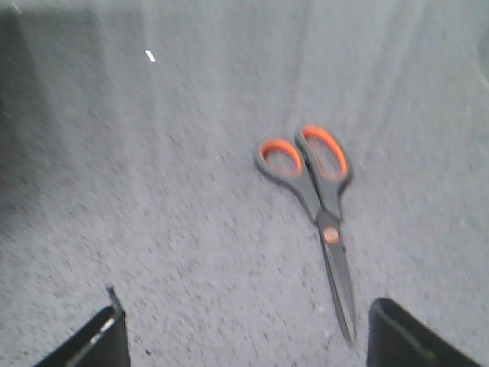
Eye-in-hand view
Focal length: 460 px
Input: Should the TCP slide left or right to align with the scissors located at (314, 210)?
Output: right
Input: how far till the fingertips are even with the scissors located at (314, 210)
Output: about 228 mm
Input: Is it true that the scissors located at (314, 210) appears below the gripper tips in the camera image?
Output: no
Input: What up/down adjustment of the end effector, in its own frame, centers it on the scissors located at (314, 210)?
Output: down by 53 mm
